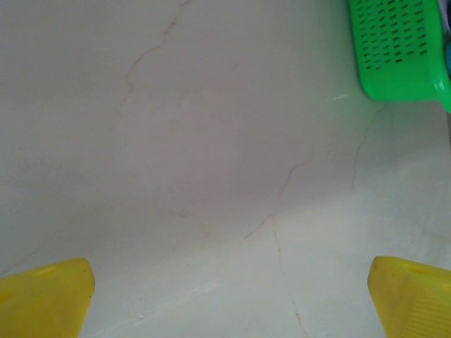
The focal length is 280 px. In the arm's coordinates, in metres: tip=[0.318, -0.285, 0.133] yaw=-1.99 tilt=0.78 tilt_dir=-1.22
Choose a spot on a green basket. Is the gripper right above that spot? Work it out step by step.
Green basket: pixel (398, 33)
Spot straight below the gripper: (134, 230)
Gap right in the image: about 0.239 m
Gap up in the image: about 0.178 m
Image right, in the arm's axes = (cos(yaw), sin(yaw)) = (cos(-1.99), sin(-1.99)) = (-0.407, -0.913)
Image up, in the arm's axes = (-sin(yaw), cos(yaw)) = (0.913, -0.407)
Move = gap right * image right + gap up * image up = 0.239 * (-0.407, -0.913) + 0.178 * (0.913, -0.407) = (0.065, -0.291) m
New position = tip + move = (0.318, -0.285) + (0.065, -0.291) = (0.383, -0.576) m
Length of the move = sqrt(0.065^2 + (-0.291)^2) = 0.298 m
Lined up (within 0.02 m)? 0.298 >= 0.02, so no
